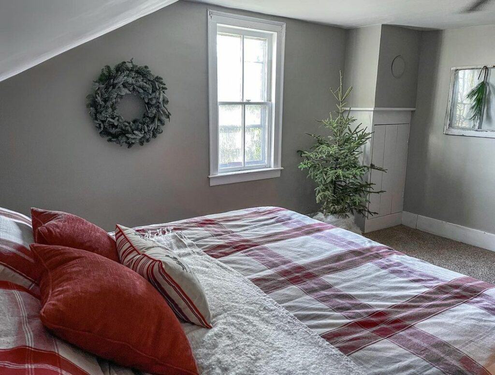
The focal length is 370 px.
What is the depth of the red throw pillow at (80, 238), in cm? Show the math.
Edge pixels: (31, 223), (115, 243)
Actual size ≈ 32.3 cm
Size in the image = √((115 − 31)² + (243 − 223)²) = 86 px
Distance from the camera = focal length × actual size ÷ size in the image = 370 × 32.3 ÷ 86 = 139.0 cm
